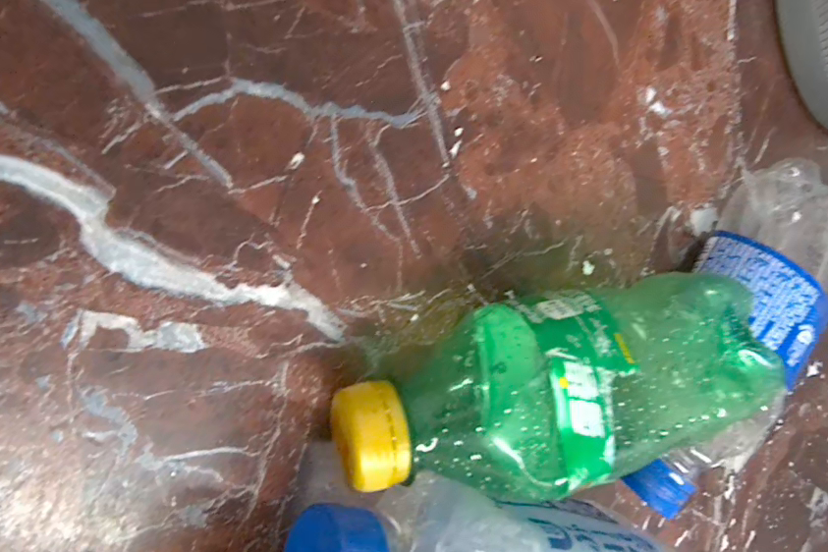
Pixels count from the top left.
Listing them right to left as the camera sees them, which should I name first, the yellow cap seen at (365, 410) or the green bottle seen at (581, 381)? the green bottle
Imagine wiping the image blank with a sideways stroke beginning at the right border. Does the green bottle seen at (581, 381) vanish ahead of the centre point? yes
